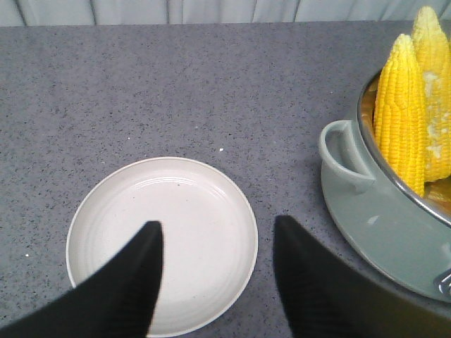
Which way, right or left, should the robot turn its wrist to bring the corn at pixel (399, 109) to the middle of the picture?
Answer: right
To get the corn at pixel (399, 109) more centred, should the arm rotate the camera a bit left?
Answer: no
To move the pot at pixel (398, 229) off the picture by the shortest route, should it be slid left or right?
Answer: right
